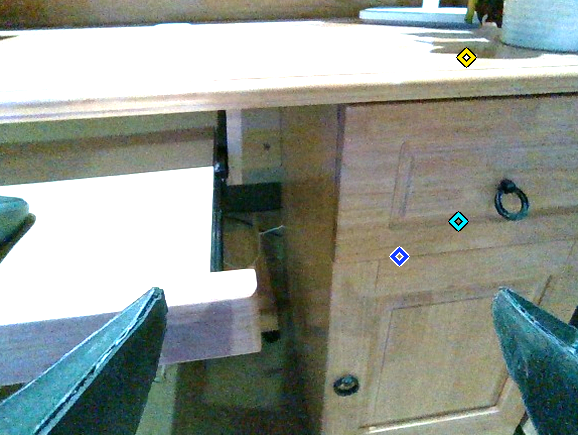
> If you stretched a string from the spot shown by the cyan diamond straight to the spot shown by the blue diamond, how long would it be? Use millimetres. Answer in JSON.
{"estimate_mm": 82}
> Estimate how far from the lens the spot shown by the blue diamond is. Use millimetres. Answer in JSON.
{"estimate_mm": 502}
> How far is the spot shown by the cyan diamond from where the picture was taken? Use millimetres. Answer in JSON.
{"estimate_mm": 482}
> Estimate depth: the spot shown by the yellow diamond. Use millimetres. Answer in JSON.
{"estimate_mm": 434}
